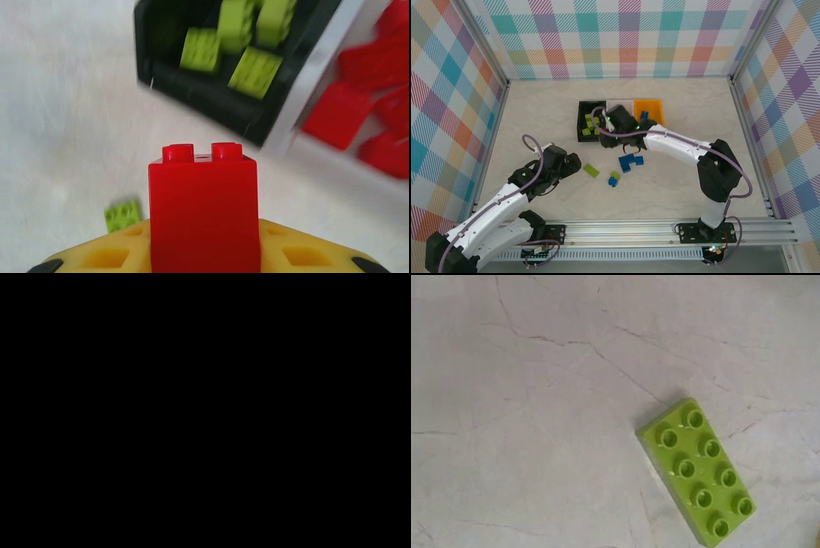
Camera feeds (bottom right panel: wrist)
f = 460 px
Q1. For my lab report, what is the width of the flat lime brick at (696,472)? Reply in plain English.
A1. The real-world width of the flat lime brick at (696,472) is close to 3.3 cm.

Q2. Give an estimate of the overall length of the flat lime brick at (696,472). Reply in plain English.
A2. The true length of the flat lime brick at (696,472), not its pixel size, is 6.3 cm.

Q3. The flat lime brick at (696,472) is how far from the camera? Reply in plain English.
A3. The distance from the camera to the flat lime brick at (696,472) is 21.0 cm.

